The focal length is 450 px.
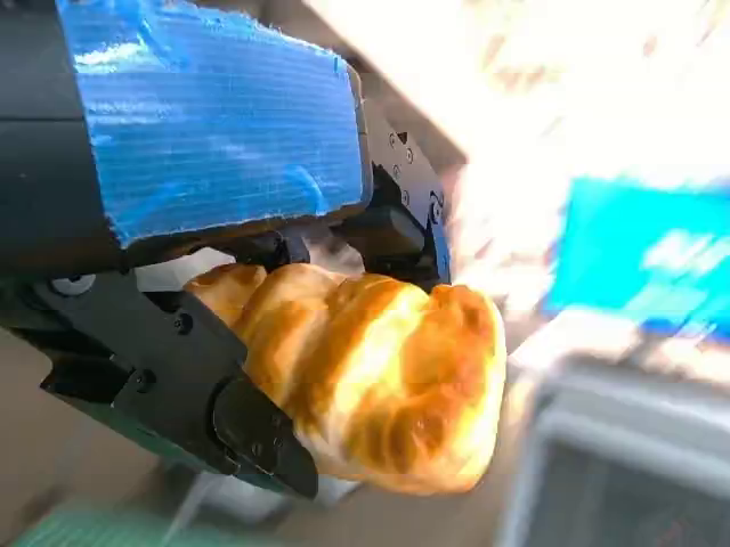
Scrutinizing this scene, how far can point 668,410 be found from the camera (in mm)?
856

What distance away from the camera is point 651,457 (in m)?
0.872

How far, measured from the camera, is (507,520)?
3.875 ft

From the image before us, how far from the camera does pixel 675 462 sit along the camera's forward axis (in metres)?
0.857

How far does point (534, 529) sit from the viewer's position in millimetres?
1156

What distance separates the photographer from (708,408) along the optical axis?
0.859 meters

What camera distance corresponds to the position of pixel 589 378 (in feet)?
3.029

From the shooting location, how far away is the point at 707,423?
2.721ft

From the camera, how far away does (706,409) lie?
85.2 centimetres
